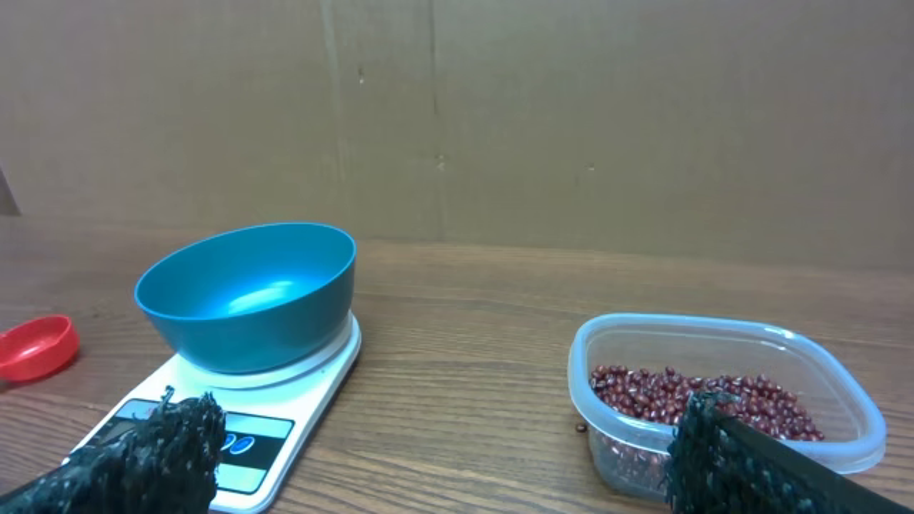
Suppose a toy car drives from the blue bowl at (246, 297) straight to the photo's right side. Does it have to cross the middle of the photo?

Yes

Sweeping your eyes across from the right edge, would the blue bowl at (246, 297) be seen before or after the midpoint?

After

